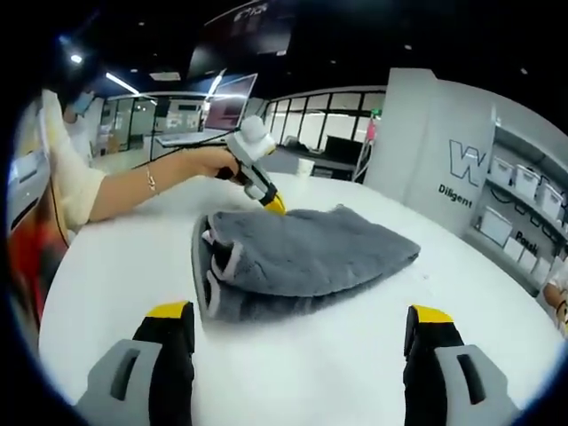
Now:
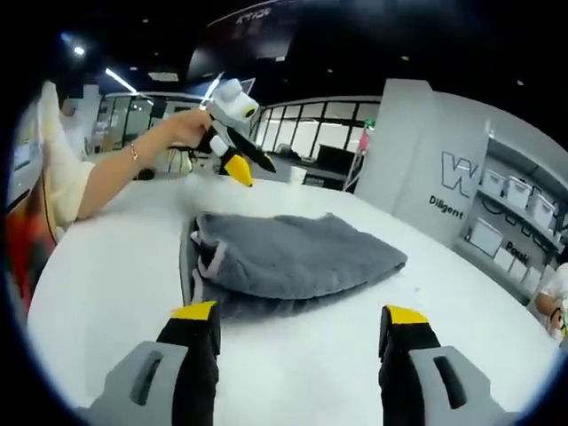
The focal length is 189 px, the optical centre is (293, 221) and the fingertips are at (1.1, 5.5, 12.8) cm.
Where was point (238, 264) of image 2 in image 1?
[256, 265]
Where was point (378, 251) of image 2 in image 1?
[391, 242]
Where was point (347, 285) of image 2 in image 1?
[363, 278]
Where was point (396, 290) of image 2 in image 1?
[410, 281]
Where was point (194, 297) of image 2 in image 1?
[211, 301]
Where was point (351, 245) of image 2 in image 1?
[365, 237]
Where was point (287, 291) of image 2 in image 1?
[305, 288]
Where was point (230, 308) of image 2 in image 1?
[248, 309]
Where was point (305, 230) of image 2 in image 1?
[318, 223]
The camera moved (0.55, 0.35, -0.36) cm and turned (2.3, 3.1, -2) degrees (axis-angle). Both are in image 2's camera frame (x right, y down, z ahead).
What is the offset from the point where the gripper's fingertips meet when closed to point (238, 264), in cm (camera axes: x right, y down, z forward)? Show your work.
Match in image 1: (256, 265)
Lens distortion: small
Without the rotation = (256, 265) rotated by (-2.3, -3.1, 2) degrees = (243, 272)
Shift in y = 272 - 264 = 8 px, too small to triangulate
Depth ≈ 16.7 cm
Right of the camera ≈ -5.1 cm
Down from the camera ≈ 4.0 cm
From the fingertips = (right, down, depth) - fingertips = (-5.1, 4.0, 16.7) - (1.1, 5.5, 12.8) = (-6.2, -1.5, 3.9) cm
Is that point where the fingertips would close? no
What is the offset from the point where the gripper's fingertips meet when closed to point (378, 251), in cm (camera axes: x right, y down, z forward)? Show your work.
Match in image 1: (391, 242)
Lens distortion: small
Without the rotation = (391, 242) rotated by (-2.3, -3.1, 2) degrees = (378, 252)
Shift in y = 252 - 251 = 1 px, too small to triangulate
Depth ≈ 31.7 cm
Right of the camera ≈ 15.5 cm
Down from the camera ≈ 5.5 cm
From the fingertips = (right, down, depth) - fingertips = (15.5, 5.5, 31.7) - (1.1, 5.5, 12.8) = (14.4, 0.0, 18.9) cm
Is that point where the fingertips would close? no
